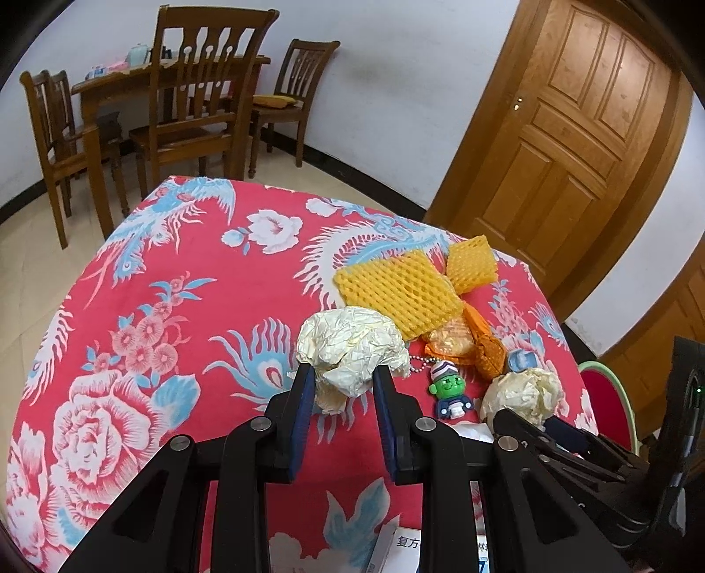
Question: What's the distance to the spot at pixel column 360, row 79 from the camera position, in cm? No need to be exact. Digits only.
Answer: 121

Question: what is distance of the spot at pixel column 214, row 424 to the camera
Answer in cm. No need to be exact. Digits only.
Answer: 14

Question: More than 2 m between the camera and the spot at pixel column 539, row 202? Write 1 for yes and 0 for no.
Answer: 0

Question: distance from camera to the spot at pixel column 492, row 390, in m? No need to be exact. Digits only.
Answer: 0.17

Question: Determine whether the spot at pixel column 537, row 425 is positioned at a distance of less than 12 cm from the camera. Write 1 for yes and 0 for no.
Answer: 0

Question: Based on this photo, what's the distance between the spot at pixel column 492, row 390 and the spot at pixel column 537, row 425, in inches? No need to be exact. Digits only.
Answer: 2

